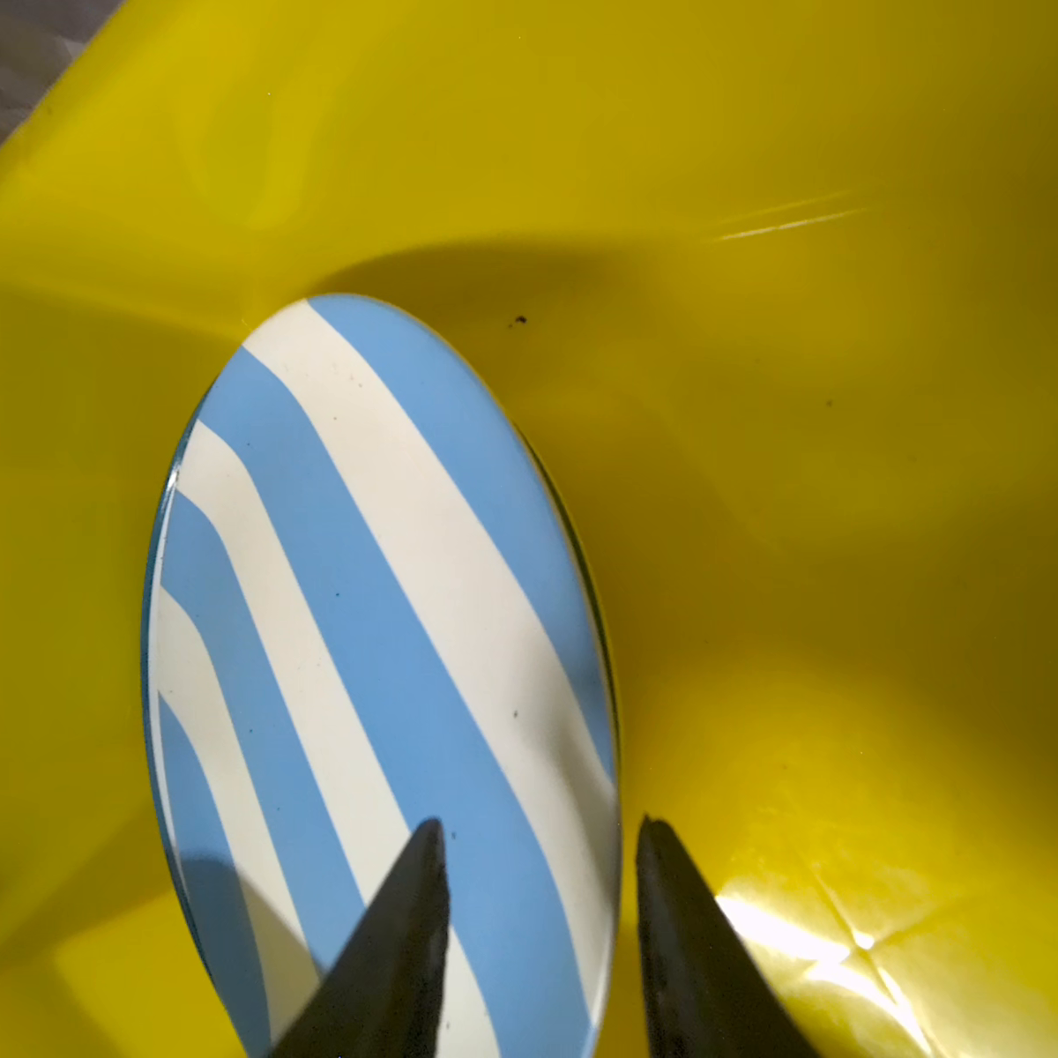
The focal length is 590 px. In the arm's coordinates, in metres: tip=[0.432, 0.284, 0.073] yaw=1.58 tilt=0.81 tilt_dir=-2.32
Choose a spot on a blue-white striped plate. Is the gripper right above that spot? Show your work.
Blue-white striped plate: at (378, 666)
Spot straight below the gripper: (564, 837)
Offset right in the picture: about -0.058 m
Offset up in the picture: about 0.020 m
Picture right, in the arm's axes = (cos(yaw), sin(yaw)) = (cos(1.58), sin(1.58)) = (-0.009, 1.000)
Picture up, in the arm's axes = (-sin(yaw), cos(yaw)) = (-1.000, -0.009)
Move = offset right * picture right + offset up * picture up = -0.058 * (-0.009, 1.000) + 0.020 * (-1.000, -0.009) = (-0.019, -0.058) m
New position = tip + move = (0.432, 0.284) + (-0.019, -0.058) = (0.413, 0.226) m
Distance to move = sqrt((-0.019)^2 + (-0.058)^2) = 0.061 m
Lined up (within 0.02 m)? 0.061 >= 0.02, so no
